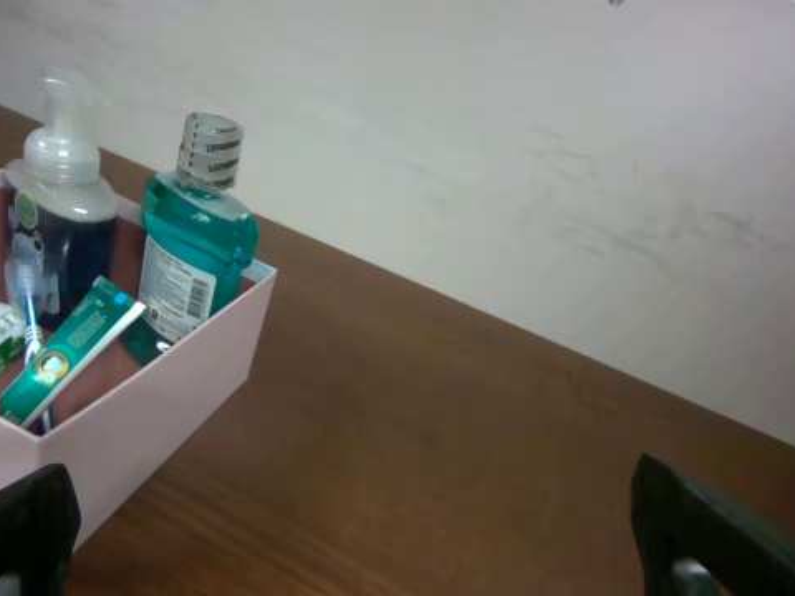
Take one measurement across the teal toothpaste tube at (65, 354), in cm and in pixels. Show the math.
Physical size ≈ 2.3 cm
Opposite edges: (49, 341), (82, 369)
Size in the image = √((82 - 49)² + (369 - 341)²) = 43 px
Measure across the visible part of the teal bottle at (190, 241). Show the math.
Physical size ≈ 6.6 cm
Opposite edges: (147, 235), (254, 250)
Size in the image = √((254 - 147)² + (250 - 235)²) = 108 px
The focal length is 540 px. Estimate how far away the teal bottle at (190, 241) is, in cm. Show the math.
Distance from the camera = focal length · physical size / size in the image = 540 · 6.6 / 108 = 33.0 cm
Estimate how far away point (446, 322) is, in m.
0.58
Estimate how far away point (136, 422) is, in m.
0.25
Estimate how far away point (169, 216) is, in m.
0.30
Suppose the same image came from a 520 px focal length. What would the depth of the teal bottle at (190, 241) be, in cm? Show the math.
Distance from the camera = focal length · physical size / size in the image = 520 · 6.6 / 108 = 31.8 cm
